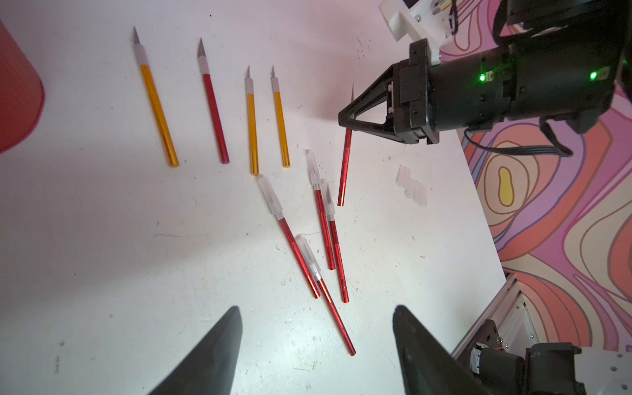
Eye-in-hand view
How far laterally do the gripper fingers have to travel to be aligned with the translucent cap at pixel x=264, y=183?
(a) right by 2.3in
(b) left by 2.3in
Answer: (b) left by 2.3in
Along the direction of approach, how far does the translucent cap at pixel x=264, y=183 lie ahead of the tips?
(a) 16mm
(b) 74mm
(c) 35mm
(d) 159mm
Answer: (d) 159mm
